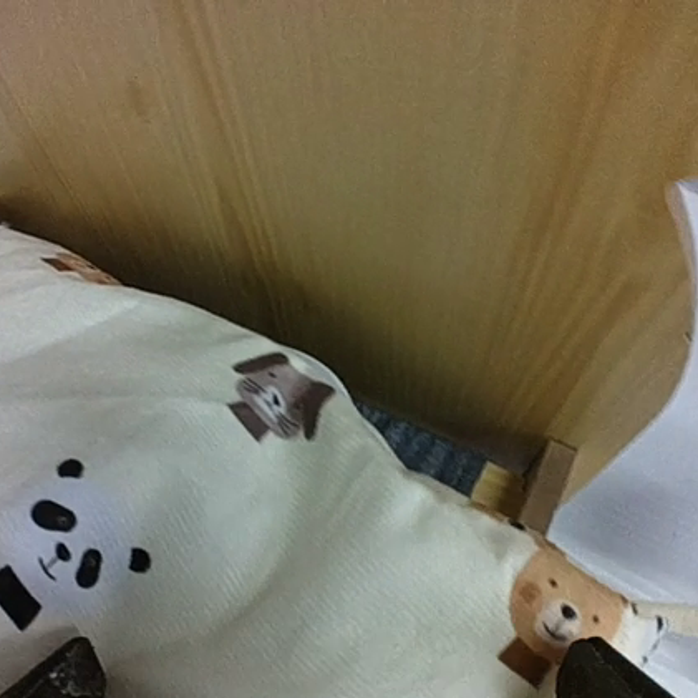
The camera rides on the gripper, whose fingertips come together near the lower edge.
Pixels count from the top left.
the quilt near (159,499) forward offset from fingertips along the gripper's axis ... 0.028 m
shift to point the jaws at the quilt near (159,499) ... Left 0.037 m, up 0.020 m
